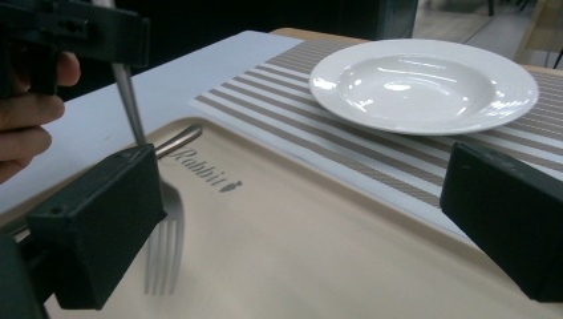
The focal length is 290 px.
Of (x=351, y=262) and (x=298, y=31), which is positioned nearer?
(x=351, y=262)

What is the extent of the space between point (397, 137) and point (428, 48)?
0.515ft

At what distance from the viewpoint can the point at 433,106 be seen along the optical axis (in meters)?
0.302

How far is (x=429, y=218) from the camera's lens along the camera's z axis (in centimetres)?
20.6

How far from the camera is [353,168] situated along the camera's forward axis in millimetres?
255

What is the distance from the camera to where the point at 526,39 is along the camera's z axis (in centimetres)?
118.5

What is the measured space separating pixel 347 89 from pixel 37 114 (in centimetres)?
28.1

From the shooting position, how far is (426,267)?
0.176m

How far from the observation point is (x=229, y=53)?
0.510 m

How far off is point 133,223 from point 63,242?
0.065ft

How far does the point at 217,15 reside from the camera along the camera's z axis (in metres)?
0.896

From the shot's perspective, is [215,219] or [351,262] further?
[215,219]

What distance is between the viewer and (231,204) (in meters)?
0.233

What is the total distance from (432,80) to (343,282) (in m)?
0.273

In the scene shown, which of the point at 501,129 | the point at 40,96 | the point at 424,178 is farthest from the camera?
the point at 501,129

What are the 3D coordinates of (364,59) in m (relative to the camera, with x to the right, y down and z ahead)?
(0.105, -0.125, 0.361)

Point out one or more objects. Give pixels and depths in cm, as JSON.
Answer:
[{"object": "tray", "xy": [299, 253], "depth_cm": 19.3}]

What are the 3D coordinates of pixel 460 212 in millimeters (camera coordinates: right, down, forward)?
(52, 15, 83)
